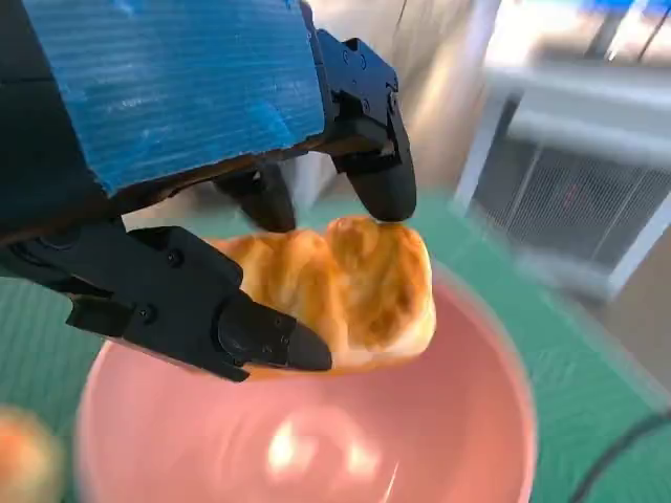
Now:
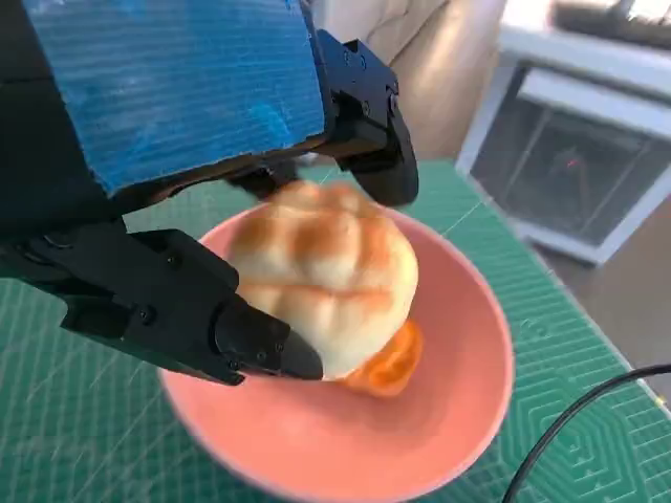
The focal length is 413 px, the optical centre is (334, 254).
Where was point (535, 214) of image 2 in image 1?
[538, 247]
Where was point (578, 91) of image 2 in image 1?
[569, 122]
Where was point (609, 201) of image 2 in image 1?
[613, 230]
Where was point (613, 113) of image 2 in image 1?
[607, 142]
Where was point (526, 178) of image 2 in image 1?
[526, 212]
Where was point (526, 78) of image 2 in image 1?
[516, 112]
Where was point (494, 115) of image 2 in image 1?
[487, 151]
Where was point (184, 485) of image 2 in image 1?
out of view
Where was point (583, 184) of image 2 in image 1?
[584, 215]
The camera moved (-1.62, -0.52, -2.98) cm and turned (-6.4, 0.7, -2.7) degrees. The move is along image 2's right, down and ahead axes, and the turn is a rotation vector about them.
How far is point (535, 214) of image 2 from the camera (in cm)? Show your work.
In image 1: (538, 247)
Lens distortion: small
With the camera's turn undone = (538, 247) rotated by (6.4, -0.7, 2.7) degrees = (534, 210)
Parallax in y = 210 − 214 = -4 px, too small to triangulate
Depth by eye ≈ 123.3 cm
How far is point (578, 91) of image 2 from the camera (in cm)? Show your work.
In image 1: (569, 122)
Lens distortion: small
With the camera's turn undone = (569, 122) rotated by (6.4, -0.7, 2.7) degrees = (579, 82)
Parallax in y = 82 − 91 = -9 px, too small to triangulate
Depth by eye ≈ 87.8 cm
